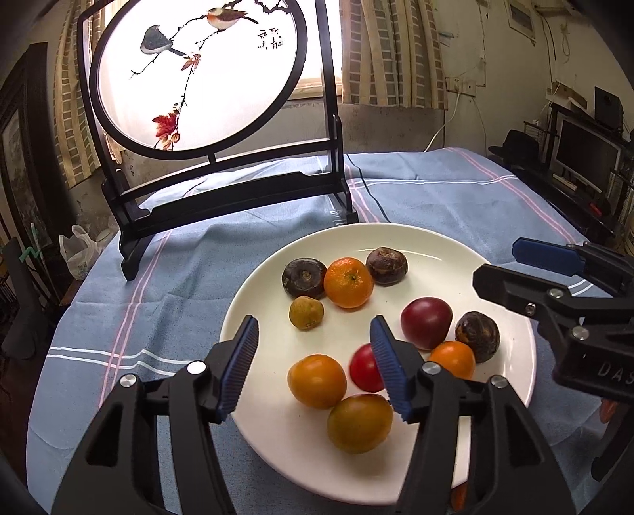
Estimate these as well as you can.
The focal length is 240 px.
**A hand reaching in from which edge of the photo is less likely to knock the large dark brown fruit seen at (478, 331), right or left?**
Left

**Which direction would be a mistaken instruction for sliding from the small yellow-green fruit seen at (306, 314) over to the large dark brown fruit seen at (478, 331) in this image, left or right?**
Left

